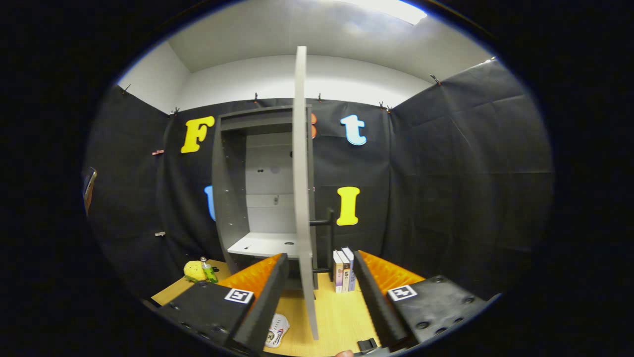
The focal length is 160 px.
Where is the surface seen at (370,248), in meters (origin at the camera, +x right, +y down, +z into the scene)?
(0.381, 0.558, 1.125)

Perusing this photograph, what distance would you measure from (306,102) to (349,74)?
65.0 centimetres

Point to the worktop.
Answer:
(342, 317)

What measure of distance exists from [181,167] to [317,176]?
3.328 ft

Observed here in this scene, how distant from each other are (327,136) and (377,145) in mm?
390

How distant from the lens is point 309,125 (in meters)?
0.53

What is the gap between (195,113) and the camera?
890 millimetres

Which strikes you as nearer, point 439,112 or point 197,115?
point 439,112

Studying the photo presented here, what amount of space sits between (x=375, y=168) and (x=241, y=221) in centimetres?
95.7

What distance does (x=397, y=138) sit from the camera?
108.7cm

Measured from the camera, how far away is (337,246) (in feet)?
3.65

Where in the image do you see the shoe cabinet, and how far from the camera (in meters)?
[247, 198], 0.778 meters

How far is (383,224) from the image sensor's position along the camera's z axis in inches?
44.55

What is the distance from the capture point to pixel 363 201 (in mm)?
1123

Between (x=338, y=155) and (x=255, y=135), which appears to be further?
(x=338, y=155)

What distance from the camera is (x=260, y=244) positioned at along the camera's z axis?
1.975 feet

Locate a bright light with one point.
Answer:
(391, 7)

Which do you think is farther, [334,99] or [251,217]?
[334,99]

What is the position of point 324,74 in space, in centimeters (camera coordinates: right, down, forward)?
(3.6, -118.1, 117.3)

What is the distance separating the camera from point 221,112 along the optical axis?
3.092 feet
